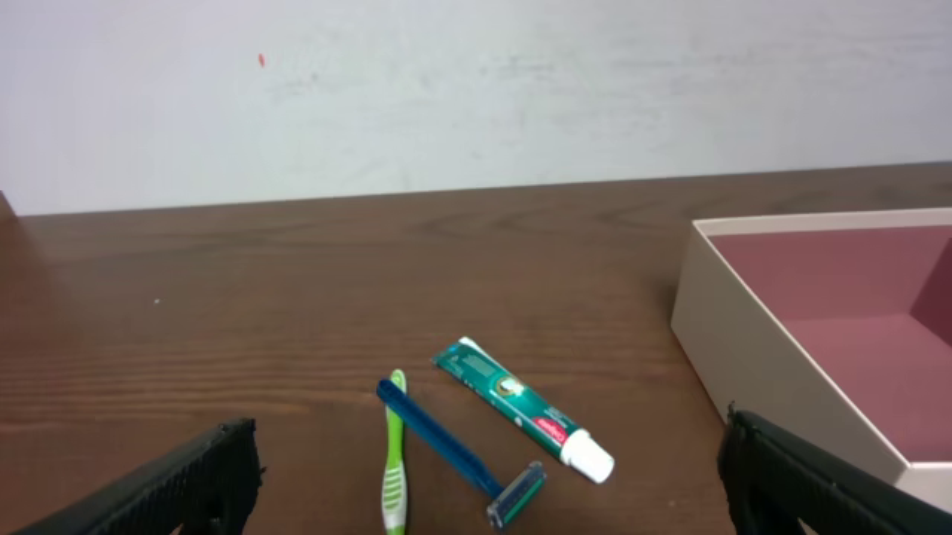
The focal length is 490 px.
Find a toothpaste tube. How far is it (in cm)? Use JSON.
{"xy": [464, 358], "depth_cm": 33.3}
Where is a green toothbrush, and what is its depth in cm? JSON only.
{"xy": [394, 474], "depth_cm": 25.5}
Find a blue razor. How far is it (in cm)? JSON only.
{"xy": [510, 497], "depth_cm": 24.7}
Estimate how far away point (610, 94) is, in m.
0.560
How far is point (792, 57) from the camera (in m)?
0.548
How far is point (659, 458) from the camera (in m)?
0.277
